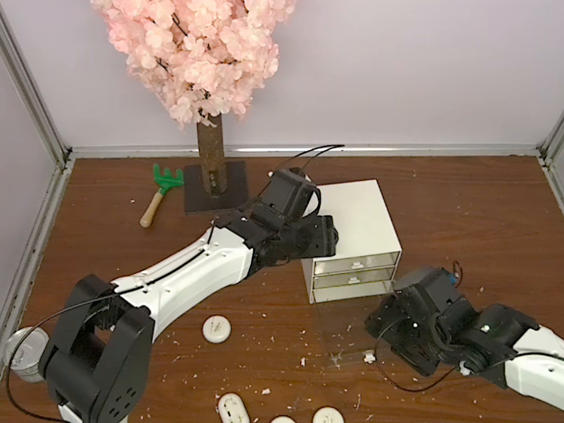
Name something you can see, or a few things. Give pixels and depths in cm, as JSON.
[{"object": "white round earphone case", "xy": [328, 420], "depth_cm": 82.0}, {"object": "green toy rake", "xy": [165, 181], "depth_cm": 118.6}, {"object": "white oval earphone case", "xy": [235, 414], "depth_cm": 83.0}]
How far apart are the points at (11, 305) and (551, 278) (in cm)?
110.3
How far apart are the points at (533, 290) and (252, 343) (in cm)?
55.0
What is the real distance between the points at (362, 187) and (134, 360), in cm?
58.9
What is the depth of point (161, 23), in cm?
72.6
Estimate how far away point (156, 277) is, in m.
0.544
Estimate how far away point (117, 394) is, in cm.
48.7
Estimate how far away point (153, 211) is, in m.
1.114
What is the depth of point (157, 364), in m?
0.909
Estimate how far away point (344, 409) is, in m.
0.849
